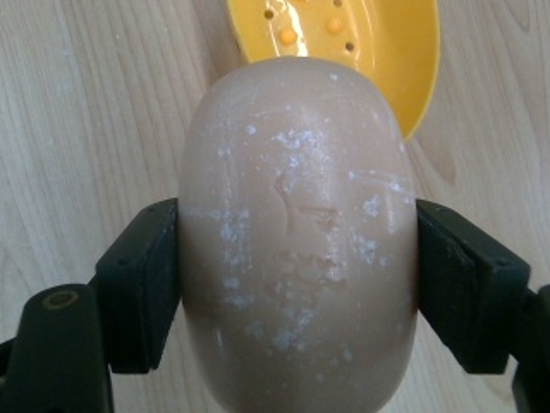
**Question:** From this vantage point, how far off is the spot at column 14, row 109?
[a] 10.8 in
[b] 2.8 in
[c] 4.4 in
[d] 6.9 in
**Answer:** [d] 6.9 in

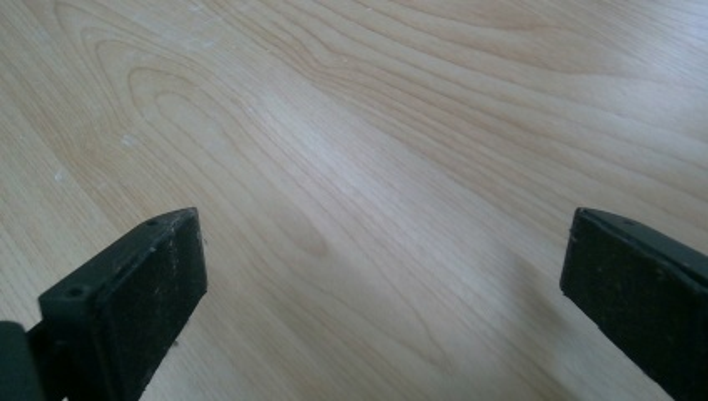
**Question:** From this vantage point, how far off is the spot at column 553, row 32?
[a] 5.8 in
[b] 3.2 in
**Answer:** [a] 5.8 in

